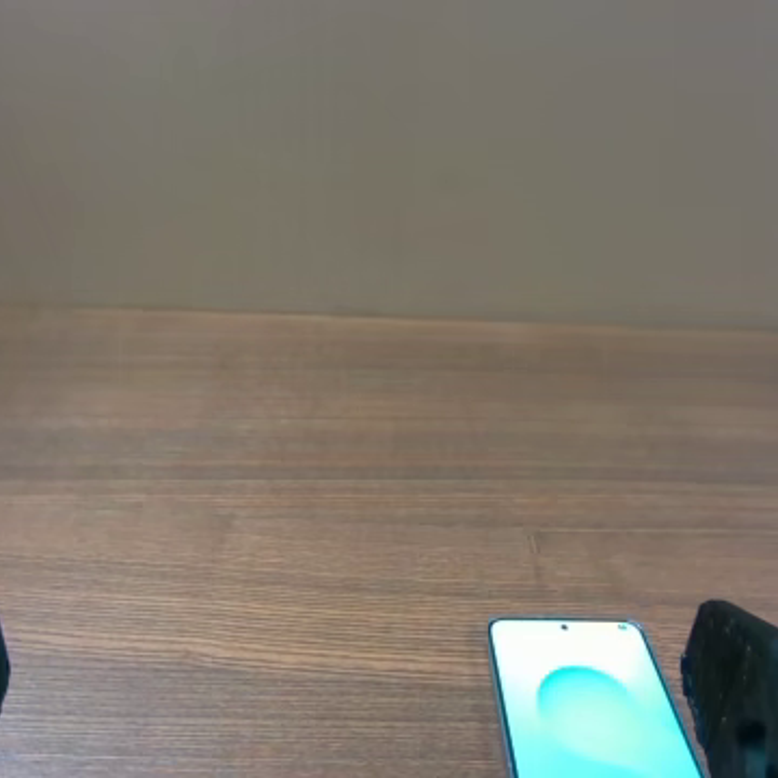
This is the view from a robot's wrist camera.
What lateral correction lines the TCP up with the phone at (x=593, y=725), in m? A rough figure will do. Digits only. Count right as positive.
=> +0.10
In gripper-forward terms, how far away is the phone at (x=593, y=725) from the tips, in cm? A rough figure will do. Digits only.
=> 12
